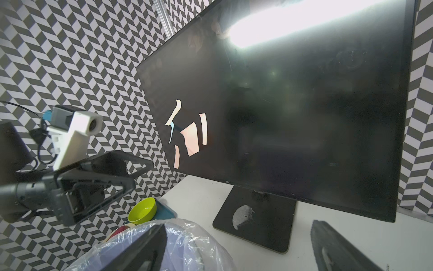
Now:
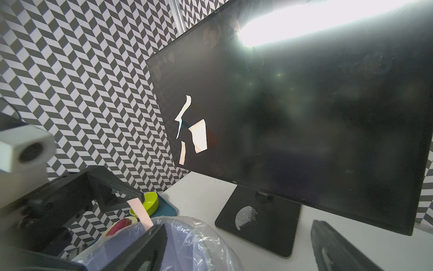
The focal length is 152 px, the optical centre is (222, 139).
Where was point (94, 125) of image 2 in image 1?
hidden
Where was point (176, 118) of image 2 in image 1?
[167, 123]
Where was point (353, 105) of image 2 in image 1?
[331, 100]
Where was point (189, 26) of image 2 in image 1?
[177, 30]
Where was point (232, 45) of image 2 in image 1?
[215, 48]
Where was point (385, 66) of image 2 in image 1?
[357, 60]
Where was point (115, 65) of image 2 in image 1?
[106, 74]
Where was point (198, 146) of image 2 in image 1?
[191, 149]
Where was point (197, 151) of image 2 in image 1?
[189, 154]
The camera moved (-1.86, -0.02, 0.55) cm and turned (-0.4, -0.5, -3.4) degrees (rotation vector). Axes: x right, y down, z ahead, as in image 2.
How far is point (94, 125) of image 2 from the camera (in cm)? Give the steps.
Same point in image 1: hidden, so can't triangulate
Depth by eye ≈ 53.8 cm
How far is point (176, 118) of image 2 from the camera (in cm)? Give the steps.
Same point in image 1: (167, 123)
Lens distortion: small
Without the rotation = (167, 123) rotated by (0.4, 0.5, 3.4) degrees = (170, 119)
Parallax in x = 170 - 176 = -6 px, too small to triangulate
Depth by eye ≈ 46.7 cm
